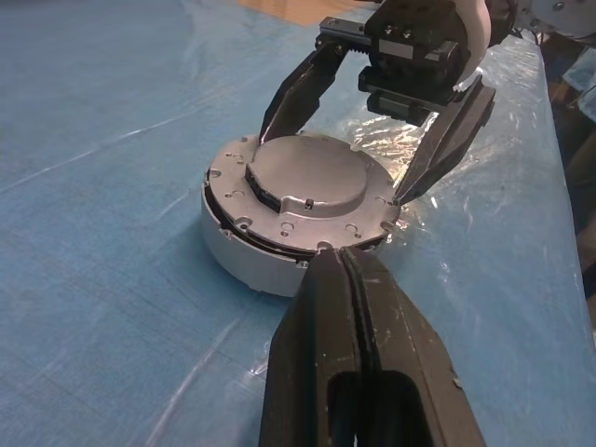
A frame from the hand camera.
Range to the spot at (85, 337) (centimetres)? 14
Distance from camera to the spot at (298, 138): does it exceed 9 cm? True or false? True.
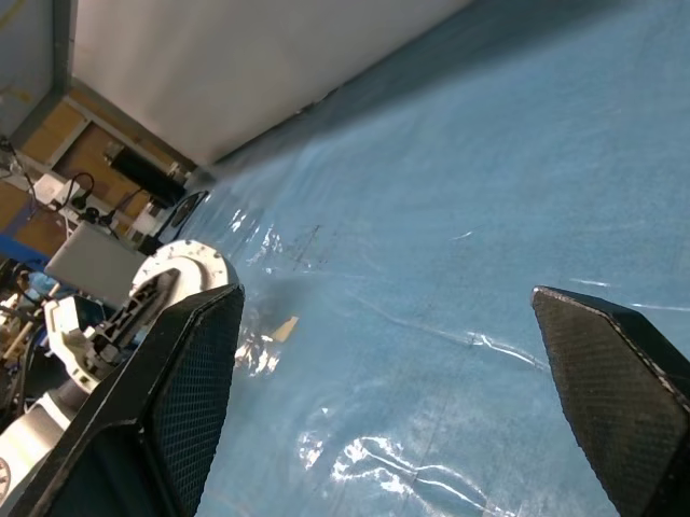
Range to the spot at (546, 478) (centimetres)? 16
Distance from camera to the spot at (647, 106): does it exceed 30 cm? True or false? False.
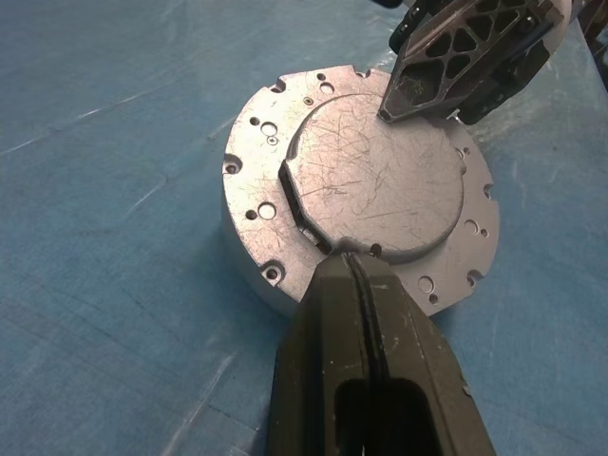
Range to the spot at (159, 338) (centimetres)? 12
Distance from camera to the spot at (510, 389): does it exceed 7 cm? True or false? True.
